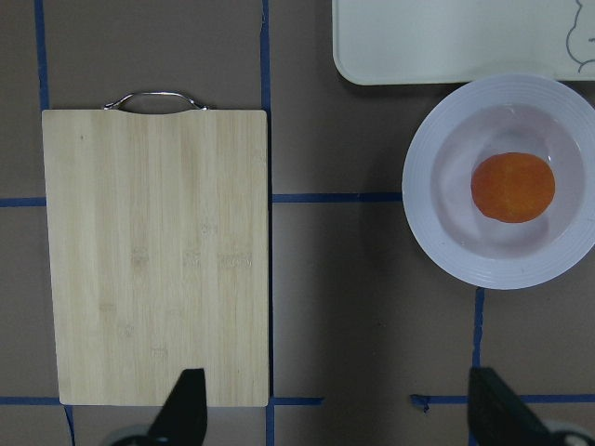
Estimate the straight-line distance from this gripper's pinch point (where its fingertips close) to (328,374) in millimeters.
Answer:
364

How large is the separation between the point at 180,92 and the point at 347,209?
0.222 m

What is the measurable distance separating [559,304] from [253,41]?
0.452 m

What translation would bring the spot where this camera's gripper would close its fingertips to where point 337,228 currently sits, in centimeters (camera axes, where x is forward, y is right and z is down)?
(32.4, 2.9, -5.4)

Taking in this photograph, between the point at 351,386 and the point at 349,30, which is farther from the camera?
the point at 351,386

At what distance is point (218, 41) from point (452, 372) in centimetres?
45.5

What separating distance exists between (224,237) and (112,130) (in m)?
0.166

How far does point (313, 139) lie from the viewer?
47.3 cm

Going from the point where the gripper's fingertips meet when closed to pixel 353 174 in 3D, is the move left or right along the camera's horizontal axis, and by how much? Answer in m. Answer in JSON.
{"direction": "right", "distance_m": 0.047}

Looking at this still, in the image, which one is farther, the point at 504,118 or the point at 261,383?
the point at 261,383

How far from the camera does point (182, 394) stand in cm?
12.8

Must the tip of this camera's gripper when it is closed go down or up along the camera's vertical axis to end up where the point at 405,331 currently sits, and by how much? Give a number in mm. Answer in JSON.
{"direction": "down", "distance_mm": 65}

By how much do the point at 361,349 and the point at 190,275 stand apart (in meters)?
0.213

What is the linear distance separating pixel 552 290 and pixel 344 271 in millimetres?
239

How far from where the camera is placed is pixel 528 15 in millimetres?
453

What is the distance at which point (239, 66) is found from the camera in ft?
1.525

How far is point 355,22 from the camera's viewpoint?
455 mm

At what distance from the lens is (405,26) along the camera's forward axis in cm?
45.5

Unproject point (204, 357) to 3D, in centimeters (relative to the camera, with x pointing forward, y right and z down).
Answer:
(49.1, -10.8, 15.1)

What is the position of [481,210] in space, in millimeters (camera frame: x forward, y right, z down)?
(441, 185, -15)

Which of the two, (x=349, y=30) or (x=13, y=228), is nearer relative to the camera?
(x=349, y=30)

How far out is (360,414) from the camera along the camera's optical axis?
50.9 centimetres

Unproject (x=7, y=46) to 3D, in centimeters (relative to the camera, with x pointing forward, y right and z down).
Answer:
(46.4, -31.6, -19.3)

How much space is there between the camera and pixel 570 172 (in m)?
0.456

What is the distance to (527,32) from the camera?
0.455 metres
